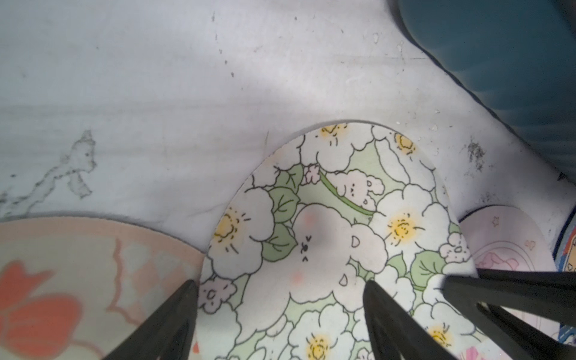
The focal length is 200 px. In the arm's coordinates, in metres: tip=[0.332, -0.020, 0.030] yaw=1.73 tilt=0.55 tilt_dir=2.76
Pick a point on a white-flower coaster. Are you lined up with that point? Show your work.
White-flower coaster: pixel (327, 233)
Spot straight below the gripper: (278, 281)
Gap right in the picture ≈ 0.029 m
Gap up in the picture ≈ 0.021 m
Picture right, in the arm's axes = (cos(yaw), sin(yaw)) = (cos(1.73), sin(1.73)) = (-0.159, 0.987)
Picture up, in the arm's axes = (-sin(yaw), cos(yaw)) = (-0.987, -0.159)
Move = gap right × picture right + gap up × picture up = 0.029 × (-0.159, 0.987) + 0.021 × (-0.987, -0.159) = (-0.025, 0.025) m
Target = tip + move = (0.332, -0.020) + (-0.025, 0.025) = (0.307, 0.005) m
Length of the move = √((-0.025)² + 0.025²) = 0.035 m
Lined up (within 0.02 m)? 0.035 ≥ 0.02, so no
